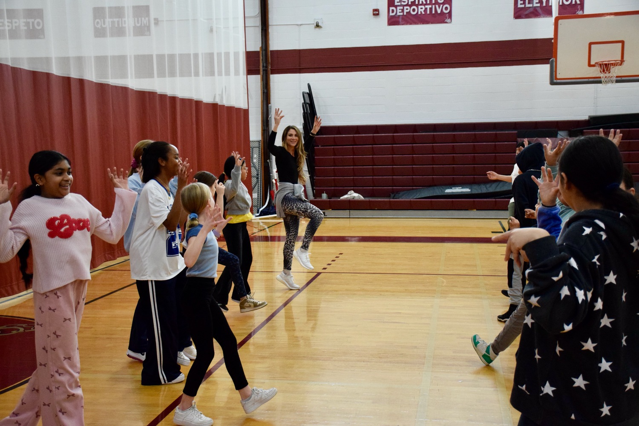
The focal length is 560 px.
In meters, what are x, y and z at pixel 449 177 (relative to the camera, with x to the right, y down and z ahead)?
(2.93, -0.79, 12.48)

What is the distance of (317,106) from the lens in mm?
13406

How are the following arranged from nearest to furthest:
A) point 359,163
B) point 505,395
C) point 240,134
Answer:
point 505,395
point 240,134
point 359,163

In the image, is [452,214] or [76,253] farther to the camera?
[452,214]

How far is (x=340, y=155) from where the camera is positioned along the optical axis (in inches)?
514

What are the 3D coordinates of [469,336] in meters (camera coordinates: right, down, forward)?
(1.07, 0.88, 3.97)

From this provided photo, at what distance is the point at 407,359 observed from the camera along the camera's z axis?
11.5 feet

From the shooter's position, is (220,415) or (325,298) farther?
(325,298)

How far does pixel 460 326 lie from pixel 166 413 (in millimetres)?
2314

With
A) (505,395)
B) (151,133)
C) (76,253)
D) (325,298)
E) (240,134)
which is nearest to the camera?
(76,253)

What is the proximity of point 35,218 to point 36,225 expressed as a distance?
0.03 m

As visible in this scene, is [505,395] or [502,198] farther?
[502,198]

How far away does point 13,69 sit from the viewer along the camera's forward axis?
540 cm

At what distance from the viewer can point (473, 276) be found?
236 inches

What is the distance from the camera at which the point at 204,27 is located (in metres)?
9.48

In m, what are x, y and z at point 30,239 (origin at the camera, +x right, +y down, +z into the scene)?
(-1.21, 0.11, 2.32)

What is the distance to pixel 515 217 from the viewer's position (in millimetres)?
4309

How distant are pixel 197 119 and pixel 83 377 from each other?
20.9 feet

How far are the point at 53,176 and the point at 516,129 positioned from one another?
465 inches

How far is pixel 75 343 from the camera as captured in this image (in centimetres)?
235

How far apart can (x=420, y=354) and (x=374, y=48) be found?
420 inches

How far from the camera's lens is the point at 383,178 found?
12773 millimetres

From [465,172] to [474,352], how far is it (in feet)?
30.2
